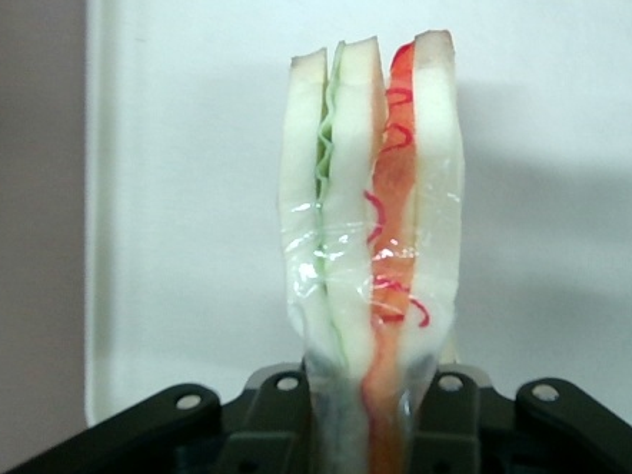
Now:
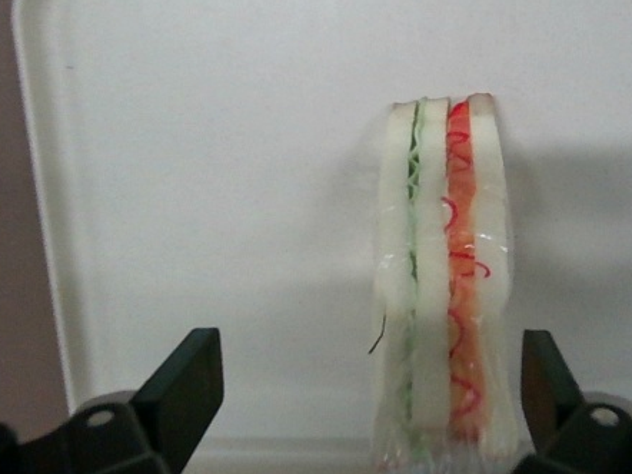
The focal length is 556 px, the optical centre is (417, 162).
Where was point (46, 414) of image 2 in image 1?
[59, 390]
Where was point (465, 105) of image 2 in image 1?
moved
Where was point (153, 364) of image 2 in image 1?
[179, 356]
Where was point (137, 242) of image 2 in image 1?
[182, 230]
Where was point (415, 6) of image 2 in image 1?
[511, 30]
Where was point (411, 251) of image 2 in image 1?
moved
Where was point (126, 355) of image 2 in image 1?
[152, 343]
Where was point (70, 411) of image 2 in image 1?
[86, 391]
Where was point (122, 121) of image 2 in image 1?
[186, 103]
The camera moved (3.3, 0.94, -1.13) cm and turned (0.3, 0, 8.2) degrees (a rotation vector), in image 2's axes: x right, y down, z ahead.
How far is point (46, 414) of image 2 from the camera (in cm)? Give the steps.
In image 1: (59, 390)
Lens distortion: small
Corrected for the turn = (59, 390) rotated by (-0.3, 0, -8.2) degrees = (95, 442)
Shift in x = 95 − 46 = 49 px
Pixels from centre = 95 − 417 = -322 px
Depth = (focal length × move right − pixels from centre × move ahead) / shift = (556 × 3.3 − (-322) × (-1.13)) / 49 = (1834.8 − 363.86) / 49 = 1470.94 / 49 = 30.0 cm
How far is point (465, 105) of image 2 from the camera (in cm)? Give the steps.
In image 1: it moved, so can't triangulate
Depth by eye ≈ 24.7 cm
